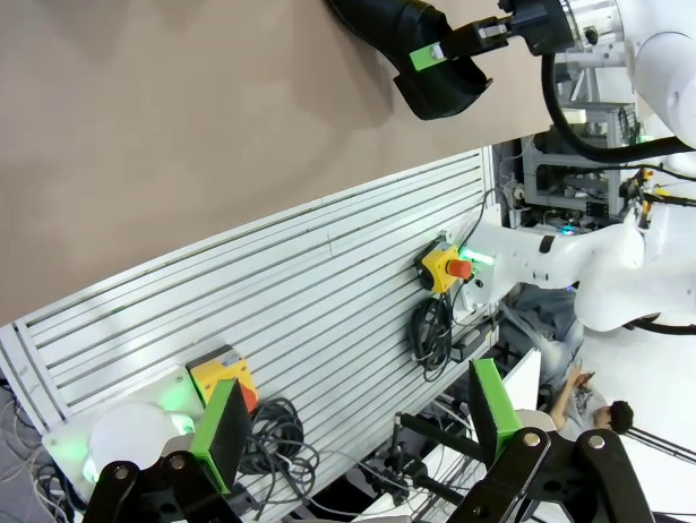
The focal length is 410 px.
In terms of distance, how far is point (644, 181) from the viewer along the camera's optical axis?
229.5 cm

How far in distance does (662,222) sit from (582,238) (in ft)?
7.606

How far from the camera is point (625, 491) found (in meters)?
0.076

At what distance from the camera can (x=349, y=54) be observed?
0.462 metres

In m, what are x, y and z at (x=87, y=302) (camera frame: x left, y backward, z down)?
(0.326, -0.443, 0.051)

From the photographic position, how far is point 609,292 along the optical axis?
25.30 inches

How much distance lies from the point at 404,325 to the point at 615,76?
3.873 meters

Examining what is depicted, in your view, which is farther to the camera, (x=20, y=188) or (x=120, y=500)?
(x=20, y=188)

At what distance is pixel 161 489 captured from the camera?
10.0 centimetres

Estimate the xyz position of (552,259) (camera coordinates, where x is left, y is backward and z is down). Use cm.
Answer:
(-41.4, -76.5, -0.4)

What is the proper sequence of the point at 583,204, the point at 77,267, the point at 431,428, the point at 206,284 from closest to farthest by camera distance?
1. the point at 77,267
2. the point at 206,284
3. the point at 431,428
4. the point at 583,204

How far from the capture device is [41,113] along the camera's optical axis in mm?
262

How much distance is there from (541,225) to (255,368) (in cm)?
263.2

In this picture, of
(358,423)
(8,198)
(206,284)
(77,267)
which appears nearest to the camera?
(8,198)

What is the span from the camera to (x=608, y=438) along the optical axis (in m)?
0.095

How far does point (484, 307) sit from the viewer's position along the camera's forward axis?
103.4 cm

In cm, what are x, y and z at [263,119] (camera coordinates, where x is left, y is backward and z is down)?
(8.9, -40.7, -14.8)

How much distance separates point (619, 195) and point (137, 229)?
2.535m

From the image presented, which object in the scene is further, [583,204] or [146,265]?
[583,204]

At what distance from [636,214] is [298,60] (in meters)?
2.717

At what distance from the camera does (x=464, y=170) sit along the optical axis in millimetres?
895

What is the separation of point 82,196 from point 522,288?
2958 millimetres
